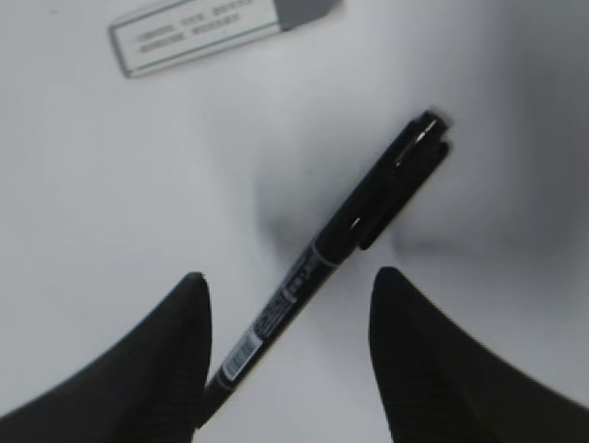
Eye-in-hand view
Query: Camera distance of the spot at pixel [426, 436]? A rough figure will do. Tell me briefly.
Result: The spot at pixel [426, 436] lies at roughly 8cm from the camera.
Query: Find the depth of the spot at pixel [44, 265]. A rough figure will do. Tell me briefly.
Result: In camera coordinates, the spot at pixel [44, 265] has a depth of 17cm.
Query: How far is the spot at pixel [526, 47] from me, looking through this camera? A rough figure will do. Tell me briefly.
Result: The distance between the lens and the spot at pixel [526, 47] is 11cm.
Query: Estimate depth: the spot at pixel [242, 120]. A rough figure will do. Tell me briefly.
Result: Along the camera's viewing axis, the spot at pixel [242, 120] is 14cm out.
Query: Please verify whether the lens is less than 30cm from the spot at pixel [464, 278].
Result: Yep
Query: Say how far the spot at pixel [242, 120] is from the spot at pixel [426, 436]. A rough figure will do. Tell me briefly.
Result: The estimated distance from the spot at pixel [426, 436] to the spot at pixel [242, 120] is 9cm.
